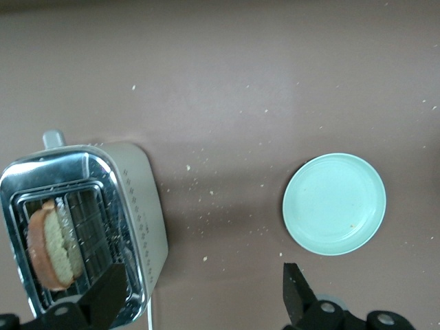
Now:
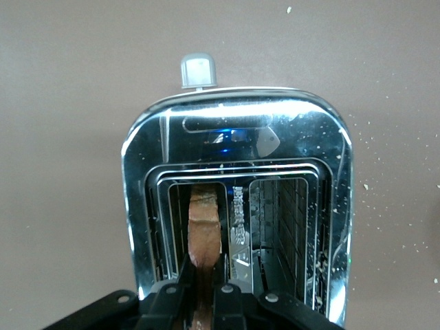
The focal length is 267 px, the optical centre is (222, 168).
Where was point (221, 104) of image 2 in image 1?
[42, 159]
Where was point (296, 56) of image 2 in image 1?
[144, 114]
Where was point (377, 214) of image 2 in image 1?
[224, 211]
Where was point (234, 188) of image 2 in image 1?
[57, 198]
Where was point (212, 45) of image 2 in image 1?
[89, 115]
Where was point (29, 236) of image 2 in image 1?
out of view
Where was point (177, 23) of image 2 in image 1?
[65, 104]
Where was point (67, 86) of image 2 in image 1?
out of view
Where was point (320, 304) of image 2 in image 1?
[119, 257]
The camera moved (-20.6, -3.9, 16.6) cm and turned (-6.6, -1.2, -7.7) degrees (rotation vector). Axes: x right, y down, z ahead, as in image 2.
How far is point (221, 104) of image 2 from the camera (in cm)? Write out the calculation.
Match in image 1: (42, 159)
Lens distortion: small
Without the rotation = (42, 159) rotated by (6.6, 1.2, 7.7) degrees = (52, 105)
Disparity in x = 52 - 221 = -169 px
Pixels from centre = 52 - 222 = -170 px
Depth = (focal length * move right - pixels from centre * move ahead) / disparity = (267 * (-20.6) - (-170) * 16.6) / (-169) = (-5500.2 - (-2822)) / (-169) = -2678.2 / (-169) = 15.8 cm
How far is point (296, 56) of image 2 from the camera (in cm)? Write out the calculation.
Match in image 1: (144, 114)
Lens distortion: small
Without the rotation = (144, 114) rotated by (6.6, 1.2, 7.7) degrees = (158, 72)
Disparity in x = 158 - 296 = -138 px
Pixels from centre = 158 - 222 = -64 px
Depth = (focal length * move right - pixels from centre * move ahead) / disparity = (267 * (-20.6) - (-64) * 16.6) / (-138) = (-5500.2 - (-1062.4)) / (-138) = -4437.8 / (-138) = 32.2 cm
